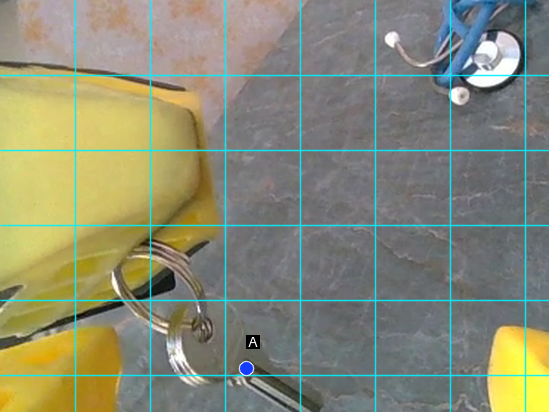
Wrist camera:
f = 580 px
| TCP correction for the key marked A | 0.012 metres to the left, then 0.021 metres down |
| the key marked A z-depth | 0.117 metres |
